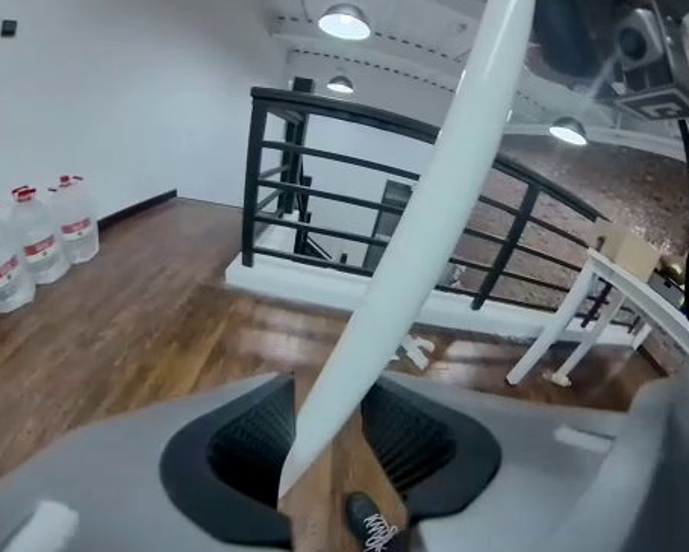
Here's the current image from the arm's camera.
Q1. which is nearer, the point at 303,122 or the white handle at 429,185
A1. white handle at 429,185

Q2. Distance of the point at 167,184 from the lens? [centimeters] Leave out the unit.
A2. 188.5

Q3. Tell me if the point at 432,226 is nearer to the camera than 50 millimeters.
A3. No

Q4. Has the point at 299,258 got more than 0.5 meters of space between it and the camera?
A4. Yes

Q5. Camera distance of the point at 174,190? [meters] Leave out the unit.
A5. 2.039

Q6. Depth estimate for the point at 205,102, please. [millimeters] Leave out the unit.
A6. 1972

